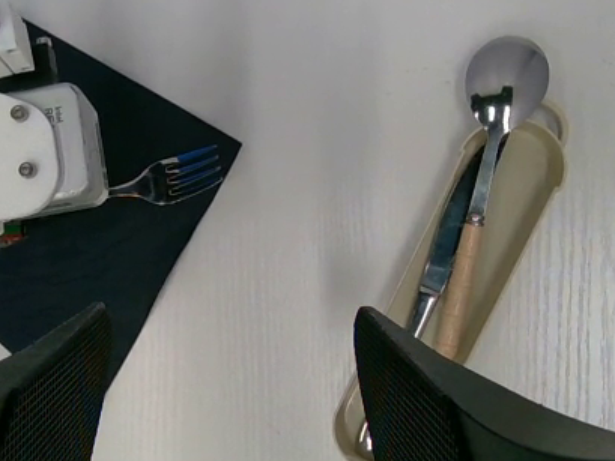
If the spoon @ (x=505, y=78) were shoved straight away from the fork @ (x=169, y=182), which way would it slide in the camera's view, left or right? -> right
If the photo were rotated 180 degrees, which side of the spoon @ (x=505, y=78) would the fork @ (x=169, y=182) be on, left or right? -> right
